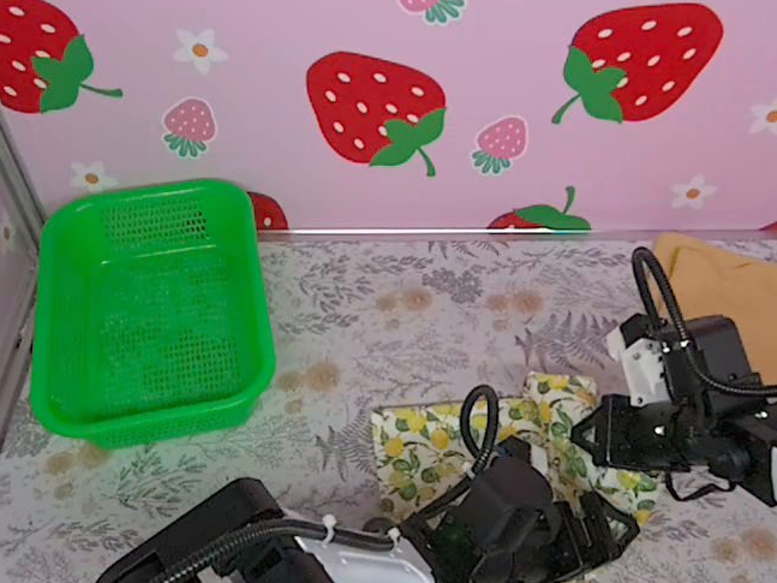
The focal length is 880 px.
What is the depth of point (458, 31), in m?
1.039
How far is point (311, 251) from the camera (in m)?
1.236
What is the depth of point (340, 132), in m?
1.153
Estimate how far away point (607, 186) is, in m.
1.221
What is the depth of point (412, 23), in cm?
102.8
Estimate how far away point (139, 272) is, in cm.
119.8
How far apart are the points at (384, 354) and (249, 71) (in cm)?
39.0
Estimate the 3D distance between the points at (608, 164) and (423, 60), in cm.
29.6
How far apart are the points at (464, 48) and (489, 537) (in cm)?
60.4
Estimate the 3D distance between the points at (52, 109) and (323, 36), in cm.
36.2
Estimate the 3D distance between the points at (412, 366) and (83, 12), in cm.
56.5
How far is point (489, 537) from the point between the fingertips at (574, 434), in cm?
20.8
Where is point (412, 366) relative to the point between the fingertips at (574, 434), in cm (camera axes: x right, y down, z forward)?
-16.8, -6.1, 19.9
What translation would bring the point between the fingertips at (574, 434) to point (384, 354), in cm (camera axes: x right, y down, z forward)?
-20.3, -7.5, 20.9
